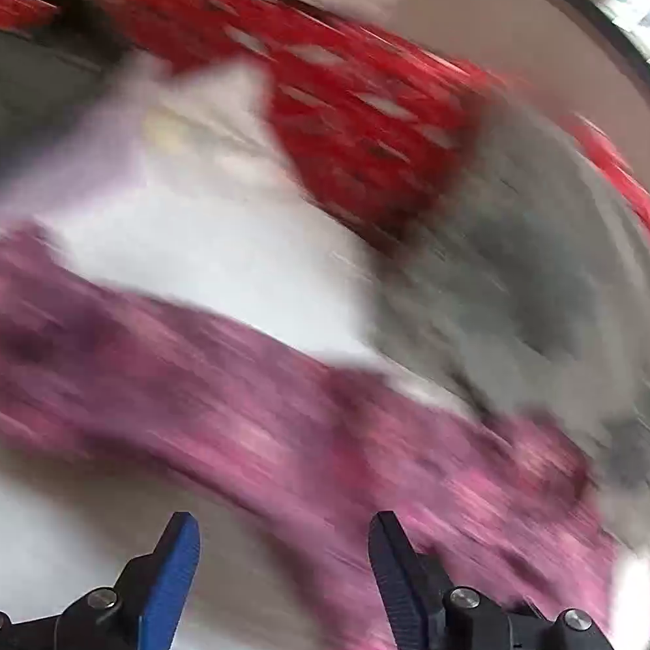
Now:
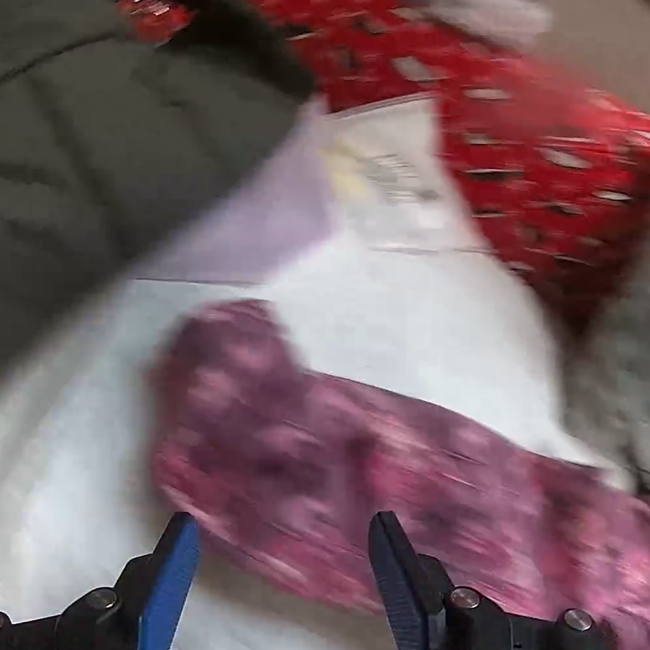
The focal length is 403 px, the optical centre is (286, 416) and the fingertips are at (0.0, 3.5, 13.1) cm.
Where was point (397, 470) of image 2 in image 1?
[135, 352]
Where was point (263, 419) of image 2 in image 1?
[25, 312]
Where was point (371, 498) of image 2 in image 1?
[107, 375]
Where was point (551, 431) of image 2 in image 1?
[351, 347]
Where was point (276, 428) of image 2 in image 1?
[34, 319]
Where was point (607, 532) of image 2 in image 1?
[421, 443]
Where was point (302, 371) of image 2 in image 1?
[64, 274]
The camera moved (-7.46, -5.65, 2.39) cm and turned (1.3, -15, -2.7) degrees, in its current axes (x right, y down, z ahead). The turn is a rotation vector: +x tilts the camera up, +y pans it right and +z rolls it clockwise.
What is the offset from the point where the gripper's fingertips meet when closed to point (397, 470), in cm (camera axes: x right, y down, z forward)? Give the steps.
Same point in image 1: (135, 352)
Lens distortion: too large to triangulate
Estimated depth ≈ 18.6 cm
Right of the camera ≈ 5.3 cm
Down from the camera ≈ 2.6 cm
Offset = (right, down, depth) − fingertips = (5.3, 2.6, 18.6) − (0.0, 3.5, 13.1) = (5.3, -0.9, 5.5) cm
Between the fingers? no
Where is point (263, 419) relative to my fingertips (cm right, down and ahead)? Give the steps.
Same point in image 1: (25, 312)
Lens distortion: too large to triangulate
Estimated depth ≈ 17.0 cm
Right of the camera = (x − centre x) × depth / focal length = (263 − 286) × 17.0 / 403 = -1.0 cm
Down from the camera = (y − centre y) × depth / focal length = (419 − 416) × 17.0 / 403 = 0.1 cm
Offset = (right, down, depth) − fingertips = (-1.0, 0.1, 17.0) − (0.0, 3.5, 13.1) = (-1.0, -3.4, 3.9) cm
Between the fingers? no
